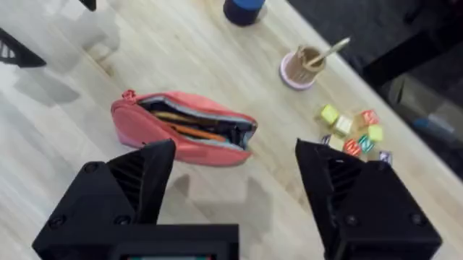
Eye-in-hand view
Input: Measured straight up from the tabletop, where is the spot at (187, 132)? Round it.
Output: 3 inches
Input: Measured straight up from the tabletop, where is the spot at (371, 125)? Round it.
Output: 1 inch
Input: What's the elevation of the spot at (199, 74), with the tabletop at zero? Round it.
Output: 0 inches
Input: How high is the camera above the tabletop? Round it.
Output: 18 inches
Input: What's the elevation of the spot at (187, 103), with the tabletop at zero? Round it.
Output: 3 inches
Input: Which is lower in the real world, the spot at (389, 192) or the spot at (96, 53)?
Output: the spot at (96, 53)
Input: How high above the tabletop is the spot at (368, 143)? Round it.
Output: 1 inch
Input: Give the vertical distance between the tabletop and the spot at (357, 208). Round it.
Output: 15 inches
